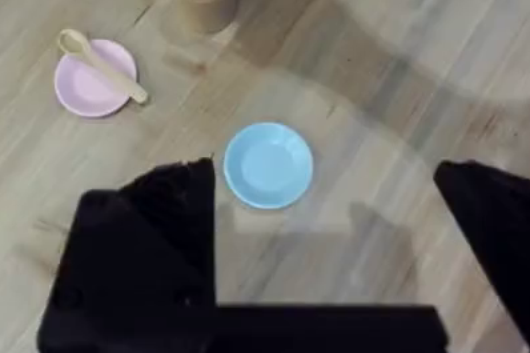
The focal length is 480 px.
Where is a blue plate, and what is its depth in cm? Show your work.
Pixel: (268, 165)
Edges: (224, 165), (312, 165)
Span in pixels = 312 - 224 = 88 px
Real span ≈ 7.8 cm
Depth = focal length * real span / span in pixels = 480 * 7.8 / 88 = 42.5 cm
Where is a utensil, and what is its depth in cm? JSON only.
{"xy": [73, 43], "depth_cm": 47.0}
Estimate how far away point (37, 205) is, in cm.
44.1
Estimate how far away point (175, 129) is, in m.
0.455
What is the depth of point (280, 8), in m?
0.485
